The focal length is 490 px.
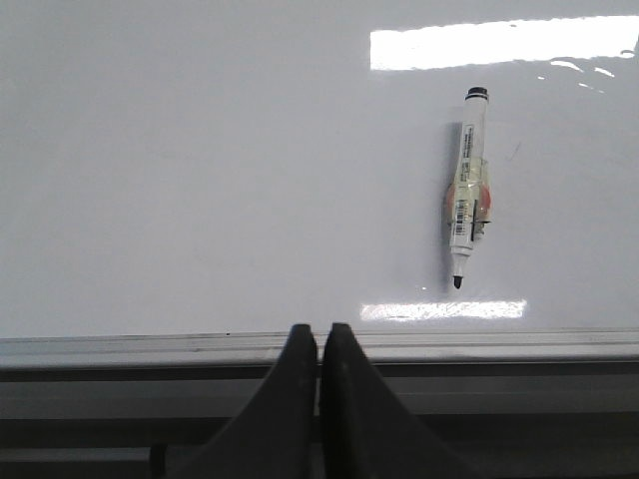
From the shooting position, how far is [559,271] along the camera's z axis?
13.24 inches

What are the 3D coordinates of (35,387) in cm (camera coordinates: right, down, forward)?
(-18.6, 11.0, 32.4)

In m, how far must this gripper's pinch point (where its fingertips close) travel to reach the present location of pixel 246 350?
0.214

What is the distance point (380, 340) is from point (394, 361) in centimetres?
1.6

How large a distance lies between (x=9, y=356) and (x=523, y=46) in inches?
16.68

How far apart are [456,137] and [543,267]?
109mm

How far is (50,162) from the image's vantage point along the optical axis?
36.3 centimetres

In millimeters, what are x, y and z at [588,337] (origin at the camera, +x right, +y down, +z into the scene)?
(175, 77, 323)

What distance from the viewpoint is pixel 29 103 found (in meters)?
0.377

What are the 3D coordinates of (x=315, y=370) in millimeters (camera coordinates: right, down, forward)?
(-1, 29, 93)

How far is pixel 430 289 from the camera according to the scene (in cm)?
33.3

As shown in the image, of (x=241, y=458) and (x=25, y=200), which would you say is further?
(x=25, y=200)

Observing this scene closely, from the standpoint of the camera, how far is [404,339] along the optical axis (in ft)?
1.059

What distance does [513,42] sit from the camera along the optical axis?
0.383 metres

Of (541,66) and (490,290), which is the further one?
(541,66)

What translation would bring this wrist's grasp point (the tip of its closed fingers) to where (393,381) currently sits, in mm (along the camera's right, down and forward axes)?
(49, 74, 209)

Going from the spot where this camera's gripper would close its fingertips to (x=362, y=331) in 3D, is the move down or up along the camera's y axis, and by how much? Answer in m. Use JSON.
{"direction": "down", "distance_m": 0.041}

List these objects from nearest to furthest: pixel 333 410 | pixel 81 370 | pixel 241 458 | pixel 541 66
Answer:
pixel 241 458
pixel 333 410
pixel 81 370
pixel 541 66

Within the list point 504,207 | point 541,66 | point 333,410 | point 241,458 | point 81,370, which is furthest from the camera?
point 541,66

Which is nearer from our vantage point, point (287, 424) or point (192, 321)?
point (287, 424)

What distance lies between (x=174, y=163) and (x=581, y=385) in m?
0.320

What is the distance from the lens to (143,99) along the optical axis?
0.376m

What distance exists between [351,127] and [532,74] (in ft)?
0.470

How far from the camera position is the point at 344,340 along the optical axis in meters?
0.103

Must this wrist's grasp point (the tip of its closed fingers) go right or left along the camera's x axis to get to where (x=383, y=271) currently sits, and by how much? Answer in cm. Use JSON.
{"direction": "right", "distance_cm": 4.4}

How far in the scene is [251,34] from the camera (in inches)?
15.38

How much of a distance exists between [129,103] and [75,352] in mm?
183
